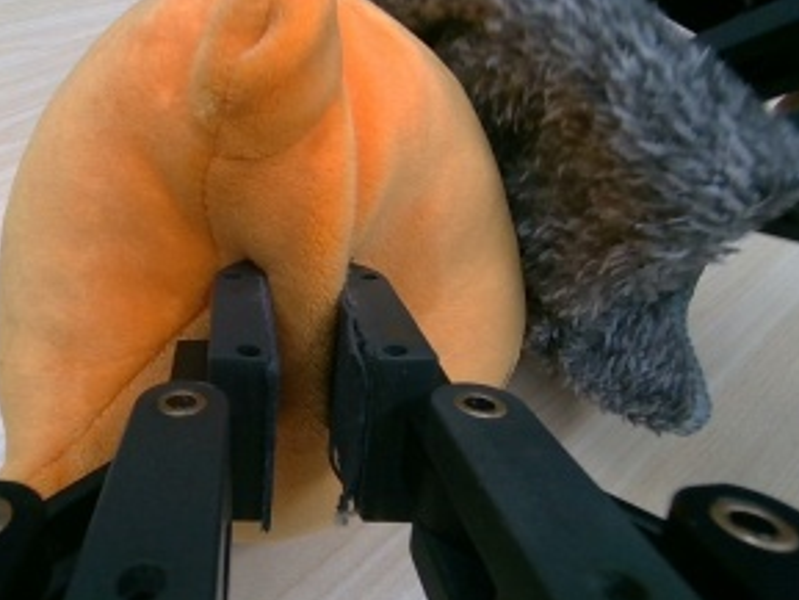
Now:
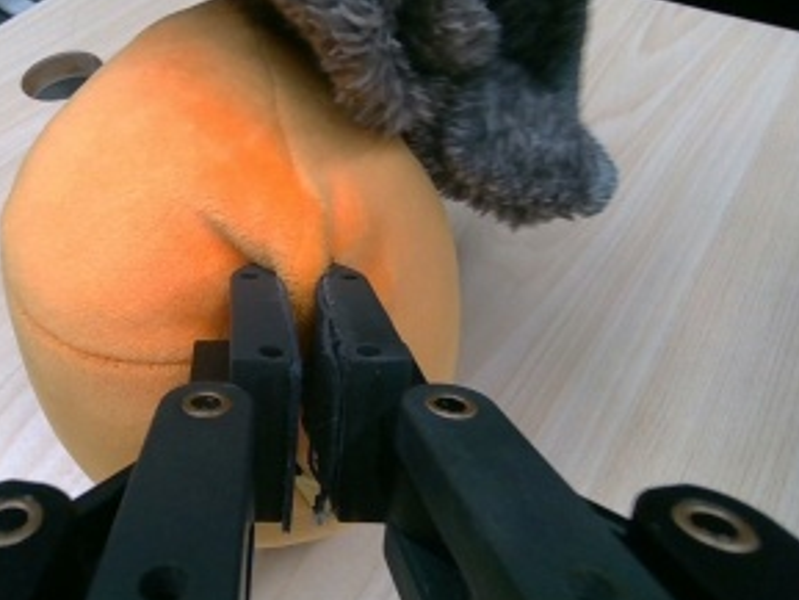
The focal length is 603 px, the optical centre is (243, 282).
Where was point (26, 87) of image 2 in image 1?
out of view
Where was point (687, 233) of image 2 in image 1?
[768, 297]
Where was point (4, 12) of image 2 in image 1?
out of view
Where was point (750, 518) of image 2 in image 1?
on the gripper
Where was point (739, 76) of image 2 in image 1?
out of view
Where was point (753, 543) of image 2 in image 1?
on the gripper
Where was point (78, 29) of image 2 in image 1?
out of view
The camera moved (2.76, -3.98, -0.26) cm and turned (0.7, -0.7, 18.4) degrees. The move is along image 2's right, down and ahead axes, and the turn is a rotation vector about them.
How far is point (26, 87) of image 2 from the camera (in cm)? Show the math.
In image 1: out of view, so can't triangulate
Depth by eye ≈ 35.8 cm
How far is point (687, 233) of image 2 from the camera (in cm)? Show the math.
In image 1: (768, 297)
Lens distortion: small
Without the rotation = (768, 297) rotated by (-0.7, 0.7, -18.4) degrees = (759, 135)
Disparity in y = 135 − 233 = -98 px
Pixels from centre = 135 − 282 = -147 px
Depth = (focal length × move down − pixels from centre × move ahead) / disparity = (603 × (-3.98) − (-147) × (-0.26)) / (-98) = (-2399.94 − 38.22) / (-98) = -2438.16 / (-98) = 24.9 cm
